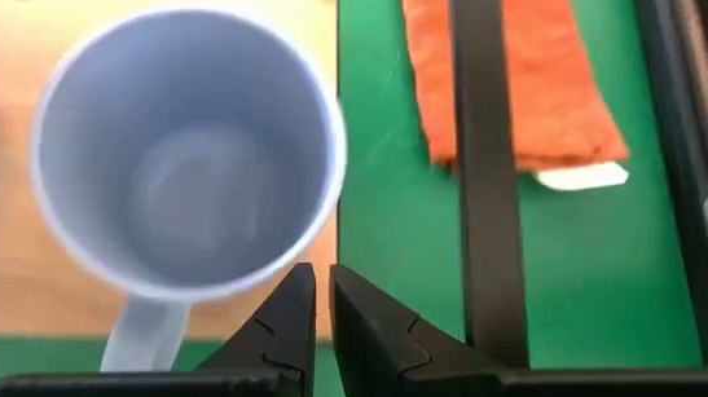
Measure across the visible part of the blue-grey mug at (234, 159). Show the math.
True span ≈ 8.4 cm
Edge pixels: (51, 229), (342, 119)
Span in the image = √((342 - 51)² + (229 - 119)²) = 311 px
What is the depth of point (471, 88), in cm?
8.0
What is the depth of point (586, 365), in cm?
25.5
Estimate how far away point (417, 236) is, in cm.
26.0
